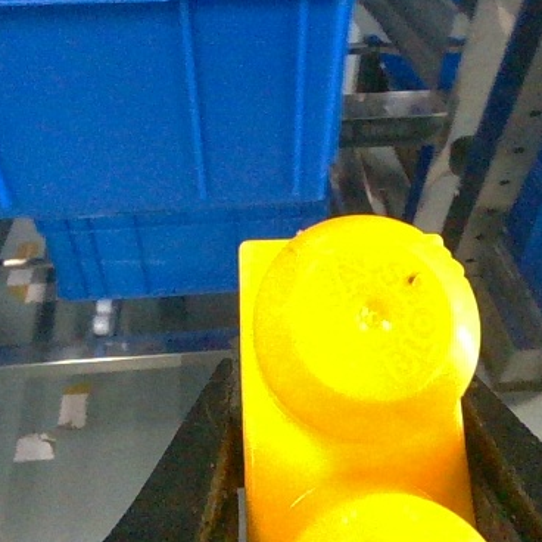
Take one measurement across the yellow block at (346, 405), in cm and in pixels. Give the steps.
Physical size ≈ 2.8 cm
Edge pixels: (241, 410), (461, 400)
Size in the image = √((461 − 241)² + (410 − 400)²) = 220 px
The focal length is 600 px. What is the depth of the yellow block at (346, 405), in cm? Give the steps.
Distance from the camera = focal length × physical size / size in the image = 600 × 2.8 / 220 = 7.6 cm
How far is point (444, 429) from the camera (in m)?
0.076
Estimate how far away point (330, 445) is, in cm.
7.6
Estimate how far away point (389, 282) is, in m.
0.074
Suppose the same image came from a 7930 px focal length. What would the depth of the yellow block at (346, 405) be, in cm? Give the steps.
Distance from the camera = focal length × physical size / size in the image = 7930 × 2.8 / 220 = 100.9 cm
